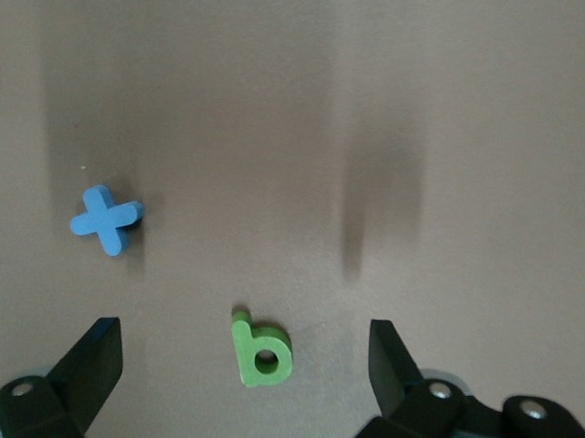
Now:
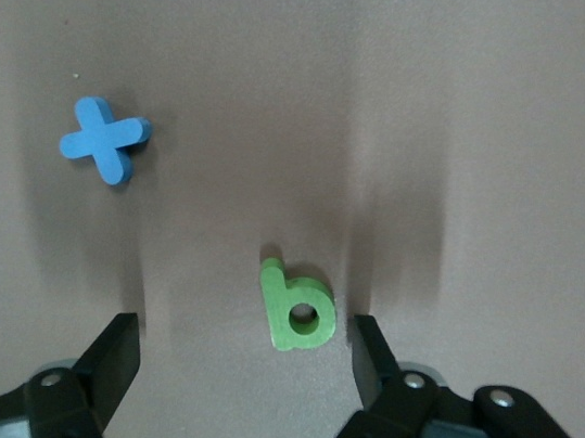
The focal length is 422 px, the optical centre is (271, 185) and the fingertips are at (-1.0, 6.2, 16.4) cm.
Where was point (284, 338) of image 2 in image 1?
[251, 377]
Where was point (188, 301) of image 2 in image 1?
[173, 346]
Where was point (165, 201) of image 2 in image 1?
[154, 267]
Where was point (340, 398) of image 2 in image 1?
[298, 424]
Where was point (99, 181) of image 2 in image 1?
[102, 253]
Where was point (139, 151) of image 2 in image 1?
[134, 228]
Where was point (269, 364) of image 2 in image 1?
[240, 396]
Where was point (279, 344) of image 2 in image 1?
[247, 381]
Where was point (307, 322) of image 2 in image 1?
[269, 364]
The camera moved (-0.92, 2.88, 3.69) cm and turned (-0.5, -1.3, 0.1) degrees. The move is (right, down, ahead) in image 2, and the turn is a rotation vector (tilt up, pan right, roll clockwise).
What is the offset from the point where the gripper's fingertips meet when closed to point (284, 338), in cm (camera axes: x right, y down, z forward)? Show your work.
Same point in image 1: (251, 377)
Lens distortion: small
With the camera's turn undone = (251, 377) rotated by (0.5, 1.3, -0.1) degrees = (261, 372)
Disparity in y = 372 - 338 = 34 px
Pixels from centre = 372 - 185 = 187 px
Depth = (focal length · move down - pixels from centre · move ahead) / disparity = (422 · 2.88 - 187 · 3.69) / 34 = (1215.36 - 690.03) / 34 = 525.33 / 34 = 15.5 cm
Right of the camera = (x - centre x) · depth / focal length = (284 - 271) · 15.5 / 422 = 0.5 cm
Down from the camera = (y - centre y) · depth / focal length = (338 - 185) · 15.5 / 422 = 5.6 cm
From the fingertips = (right, down, depth) - fingertips = (0.5, 5.6, 15.5) - (-1.0, 6.2, 16.4) = (1.5, -0.6, -0.9) cm
Between the fingers? yes
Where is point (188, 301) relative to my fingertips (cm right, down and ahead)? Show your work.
Same point in image 1: (173, 346)
Lens distortion: small
With the camera's turn undone = (173, 346) rotated by (0.5, 1.3, -0.1) degrees = (184, 341)
Disparity in y = 341 - 301 = 40 px
Pixels from centre = 341 - 185 = 156 px
Depth = (focal length · move down - pixels from centre · move ahead) / disparity = (422 · 2.88 - 156 · 3.69) / 40 = (1215.36 - 575.64) / 40 = 639.72 / 40 = 16.0 cm
Right of the camera = (x - centre x) · depth / focal length = (188 - 271) · 16.0 / 422 = -3.1 cm
Down from the camera = (y - centre y) · depth / focal length = (301 - 185) · 16.0 / 422 = 4.4 cm
From the fingertips = (right, down, depth) - fingertips = (-3.1, 4.4, 16.0) - (-1.0, 6.2, 16.4) = (-2.1, -1.8, -0.4) cm
Between the fingers? no
